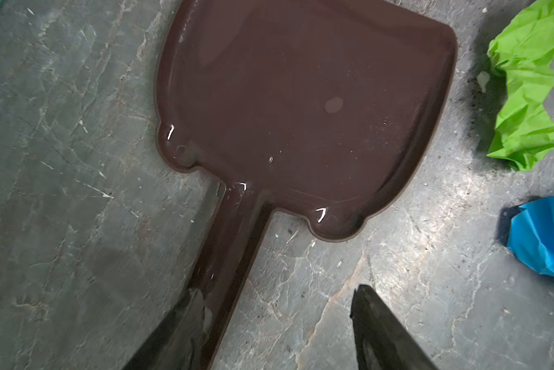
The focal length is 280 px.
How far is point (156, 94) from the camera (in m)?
0.17
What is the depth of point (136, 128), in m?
0.17
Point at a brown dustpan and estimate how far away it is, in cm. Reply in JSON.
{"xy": [304, 75], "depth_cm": 17.7}
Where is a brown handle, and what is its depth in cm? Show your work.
Position in the image: (235, 232)
Edges: (191, 275), (239, 294)
Size in the image = sqrt((239 - 191)^2 + (294 - 275)^2) = 52 px
Real size: about 3.0 cm
Depth = focal length * real size / size in the image = 280 * 3.0 / 52 = 16.2 cm
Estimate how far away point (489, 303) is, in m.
0.16
